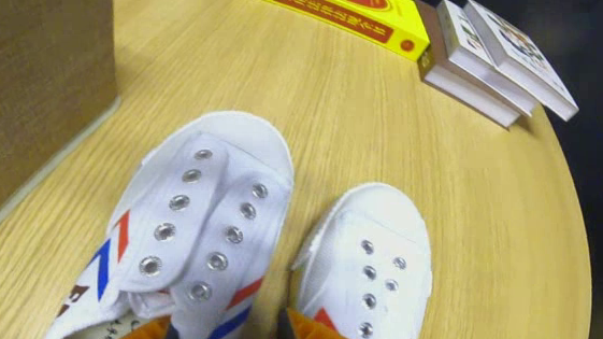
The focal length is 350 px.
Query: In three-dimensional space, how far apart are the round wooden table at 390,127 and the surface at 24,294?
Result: 0.343 meters
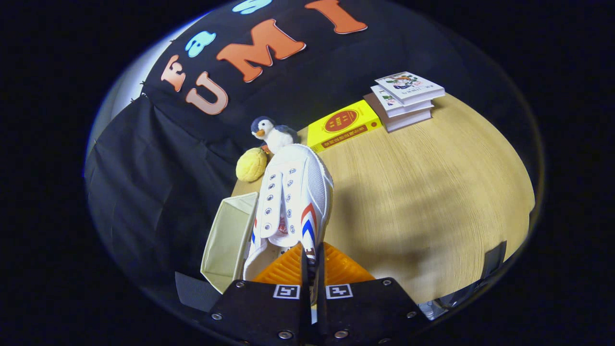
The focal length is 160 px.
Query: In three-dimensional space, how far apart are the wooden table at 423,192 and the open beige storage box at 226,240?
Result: 0.511 meters
